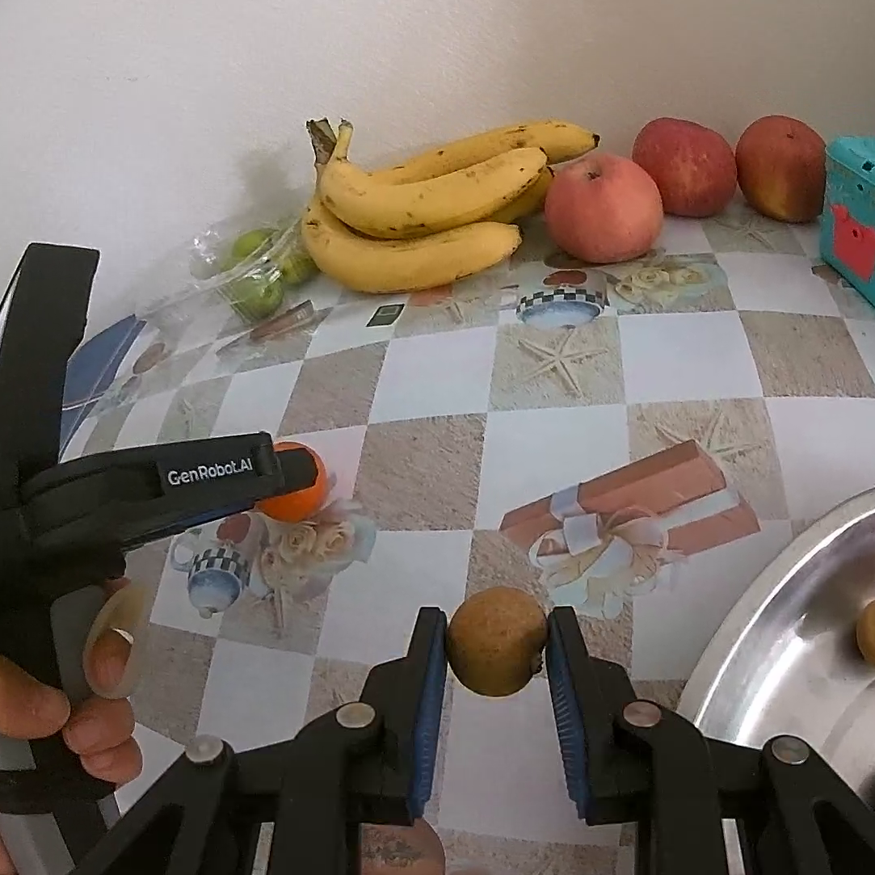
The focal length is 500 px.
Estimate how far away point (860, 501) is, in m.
0.137
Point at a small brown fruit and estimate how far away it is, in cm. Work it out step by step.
Location: (499, 626)
Opposite edges: (483, 695), (506, 588)
Size in the image = sqrt((506 - 483)^2 + (695 - 588)^2) = 109 px
True size: about 2.6 cm
Depth = focal length * true size / size in the image = 500 * 2.6 / 109 = 11.9 cm
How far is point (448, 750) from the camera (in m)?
0.170
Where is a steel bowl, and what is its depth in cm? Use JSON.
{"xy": [831, 568], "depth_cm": 14.1}
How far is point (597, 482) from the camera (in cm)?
20.7
